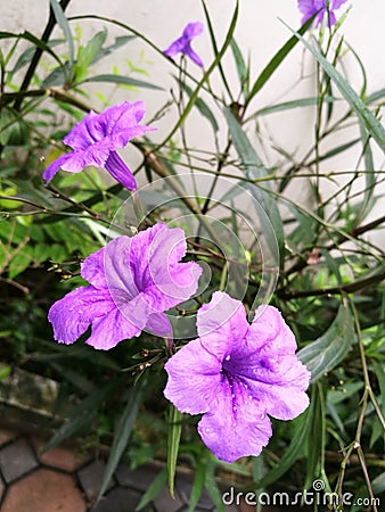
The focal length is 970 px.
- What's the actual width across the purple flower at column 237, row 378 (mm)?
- 50 mm.
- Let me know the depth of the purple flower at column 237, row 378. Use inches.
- 12.4 in.
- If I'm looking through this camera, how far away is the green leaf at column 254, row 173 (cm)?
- 45.0 cm.
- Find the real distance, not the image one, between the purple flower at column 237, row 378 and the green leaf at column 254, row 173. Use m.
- 0.158 m.
